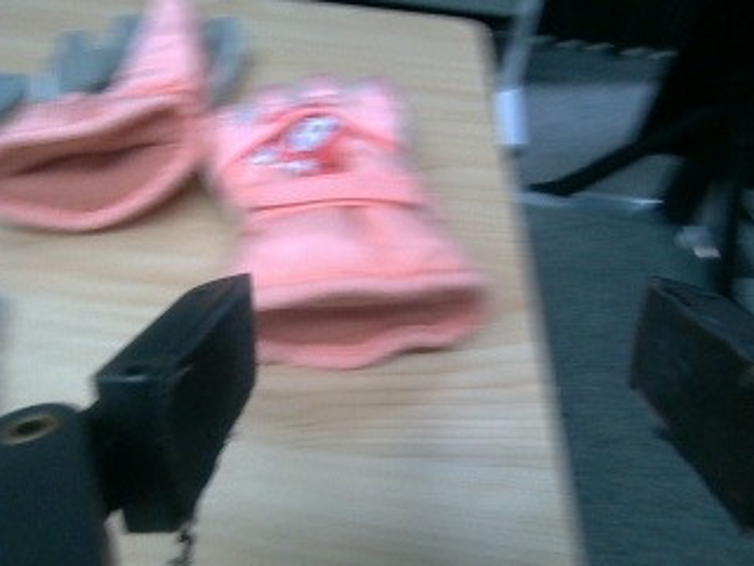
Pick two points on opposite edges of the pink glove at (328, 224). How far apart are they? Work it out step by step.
True size ≈ 7.4 cm
Edges: (241, 245), (429, 200)
Apparent size = √((429 - 241)² + (245 - 200)²) = 193 px
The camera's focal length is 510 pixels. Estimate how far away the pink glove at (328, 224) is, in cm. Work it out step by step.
Depth = focal length × true size / apparent size = 510 × 7.4 / 193 = 19.6 cm
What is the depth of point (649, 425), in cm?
90.2
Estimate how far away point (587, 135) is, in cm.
158.9
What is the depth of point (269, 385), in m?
0.192
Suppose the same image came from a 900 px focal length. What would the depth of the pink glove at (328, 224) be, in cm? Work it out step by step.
Depth = focal length × true size / apparent size = 900 × 7.4 / 193 = 34.5 cm
